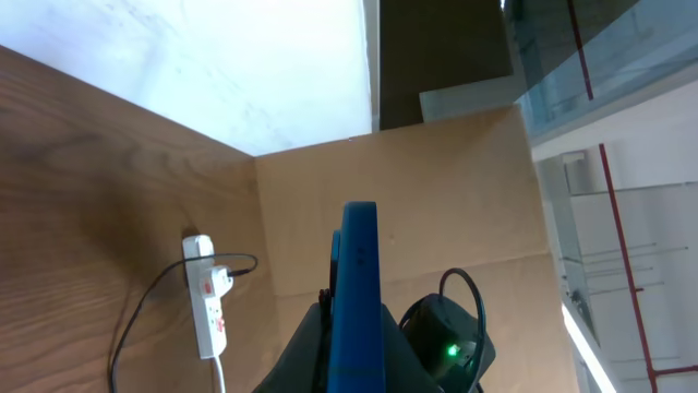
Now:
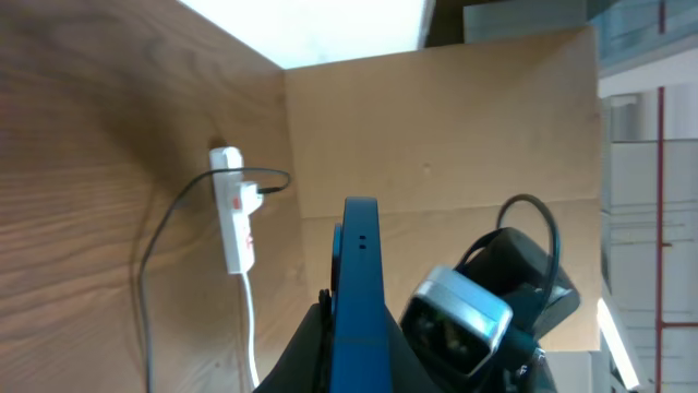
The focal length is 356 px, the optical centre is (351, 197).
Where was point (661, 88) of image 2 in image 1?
[601, 145]
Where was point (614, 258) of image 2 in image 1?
[595, 307]
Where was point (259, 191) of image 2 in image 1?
[229, 274]
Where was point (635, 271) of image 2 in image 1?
[616, 318]
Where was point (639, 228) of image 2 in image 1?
[611, 275]
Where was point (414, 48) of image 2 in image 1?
[369, 131]
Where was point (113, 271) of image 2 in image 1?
[85, 365]
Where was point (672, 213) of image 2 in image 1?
[638, 257]
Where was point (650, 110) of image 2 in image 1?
[597, 165]
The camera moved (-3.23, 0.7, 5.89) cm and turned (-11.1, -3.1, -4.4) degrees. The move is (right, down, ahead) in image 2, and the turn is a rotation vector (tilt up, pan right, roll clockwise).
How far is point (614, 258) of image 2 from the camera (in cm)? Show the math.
Same point in image 1: (595, 307)
Lens distortion: small
Corrected for the turn = (595, 307) rotated by (11.1, 3.1, 4.4) degrees = (606, 256)
Parallax in x = 606 - 614 = -8 px, too small to triangulate
Depth by eye ≈ 263.2 cm
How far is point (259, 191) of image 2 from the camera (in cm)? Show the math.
Same point in image 1: (229, 274)
Lens distortion: small
Corrected for the turn = (229, 274) rotated by (11.1, 3.1, 4.4) degrees = (250, 195)
Parallax in x = 250 - 259 = -9 px, too small to triangulate
Depth by eye ≈ 58.5 cm
